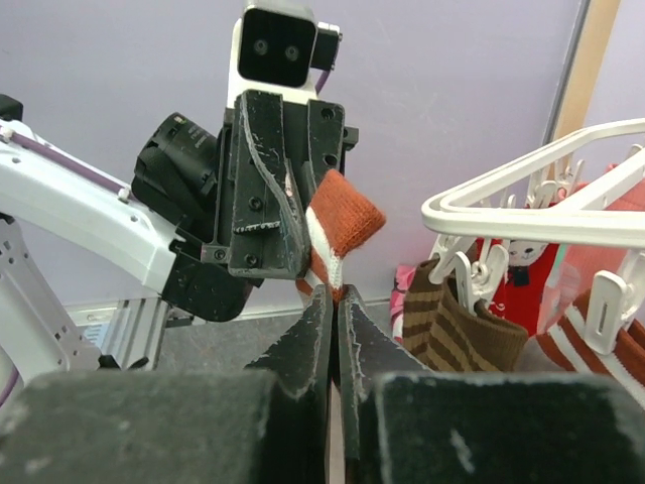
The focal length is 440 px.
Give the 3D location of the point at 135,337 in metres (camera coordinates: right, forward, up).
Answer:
(-0.316, 0.751, -0.162)

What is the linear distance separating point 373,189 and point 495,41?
0.31 metres

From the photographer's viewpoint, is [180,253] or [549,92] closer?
[180,253]

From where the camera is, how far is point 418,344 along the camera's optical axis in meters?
0.34

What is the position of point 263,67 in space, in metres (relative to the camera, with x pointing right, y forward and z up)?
(-0.034, 0.256, 0.102)

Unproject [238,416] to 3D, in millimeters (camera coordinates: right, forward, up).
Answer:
(-6, 32, -13)

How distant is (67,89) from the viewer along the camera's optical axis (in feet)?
2.08

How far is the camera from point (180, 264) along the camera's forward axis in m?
0.34

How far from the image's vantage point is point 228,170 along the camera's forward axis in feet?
0.82

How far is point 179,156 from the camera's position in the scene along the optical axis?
0.30 meters

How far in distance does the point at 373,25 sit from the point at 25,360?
0.61m

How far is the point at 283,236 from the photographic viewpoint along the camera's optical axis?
19.0 cm

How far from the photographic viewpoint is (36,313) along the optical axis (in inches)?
16.96

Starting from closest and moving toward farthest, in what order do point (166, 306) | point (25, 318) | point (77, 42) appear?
1. point (25, 318)
2. point (77, 42)
3. point (166, 306)

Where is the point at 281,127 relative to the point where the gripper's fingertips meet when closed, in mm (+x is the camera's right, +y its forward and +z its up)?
(-26, 77, 76)

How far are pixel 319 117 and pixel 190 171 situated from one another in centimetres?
11.1

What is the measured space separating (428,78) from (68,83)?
53.9 centimetres

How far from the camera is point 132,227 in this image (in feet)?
1.10

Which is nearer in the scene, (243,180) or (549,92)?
(243,180)

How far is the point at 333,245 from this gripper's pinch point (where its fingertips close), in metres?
0.02

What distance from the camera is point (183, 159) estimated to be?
0.983 feet

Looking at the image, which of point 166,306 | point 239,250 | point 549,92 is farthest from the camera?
point 166,306

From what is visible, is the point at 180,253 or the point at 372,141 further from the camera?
the point at 372,141

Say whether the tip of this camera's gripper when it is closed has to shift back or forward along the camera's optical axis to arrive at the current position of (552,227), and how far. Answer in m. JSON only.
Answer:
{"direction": "forward", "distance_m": 0.072}

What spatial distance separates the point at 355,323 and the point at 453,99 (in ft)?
2.30

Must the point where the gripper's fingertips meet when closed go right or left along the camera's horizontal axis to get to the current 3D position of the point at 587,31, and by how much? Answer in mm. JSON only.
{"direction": "right", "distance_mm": 264}

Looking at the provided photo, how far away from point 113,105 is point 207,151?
0.44 metres
